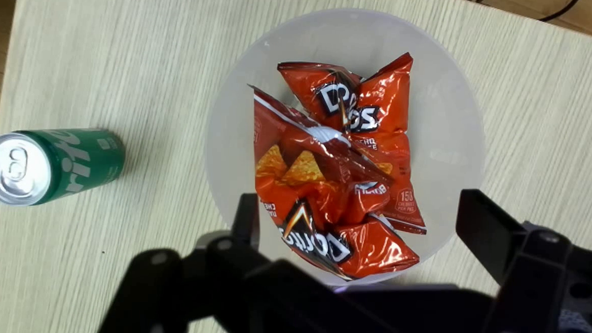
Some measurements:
What is the depth value of the spot at (462, 264)? -> 36.5 cm
Checking: how far is the spot at (84, 78) from my camera right now? -> 36.2 cm
Work out which of the spot at (512, 198) and the spot at (402, 210) is closer to the camera. -> the spot at (402, 210)
